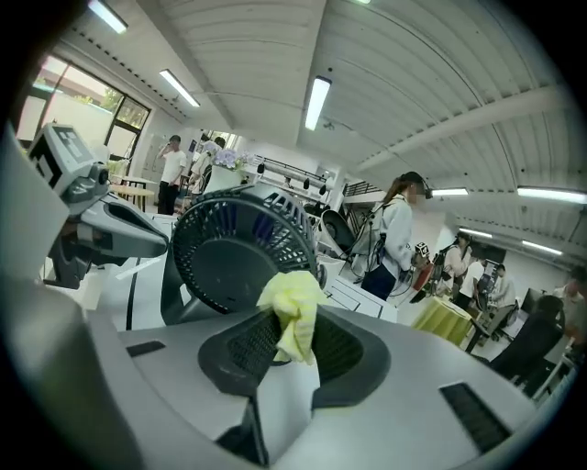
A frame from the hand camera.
* **pixel (379, 309) z-depth:** 1.1 feet
* **pixel (203, 136)–pixel (384, 121) distance:** 20.9 feet
* **Euclidean pixel (379, 309)–pixel (394, 167):** 12.4 feet
* **closest between pixel (394, 167) and pixel (365, 305):** Pixel (365, 305)
* **farther target (pixel (384, 121), pixel (364, 161)):** Pixel (364, 161)
* **distance between pixel (364, 161) and pixel (365, 305):** 13.1 feet
* **pixel (203, 136) depth from viewpoint:** 14.2 feet
* **pixel (333, 151) observed depth:** 11.1 feet
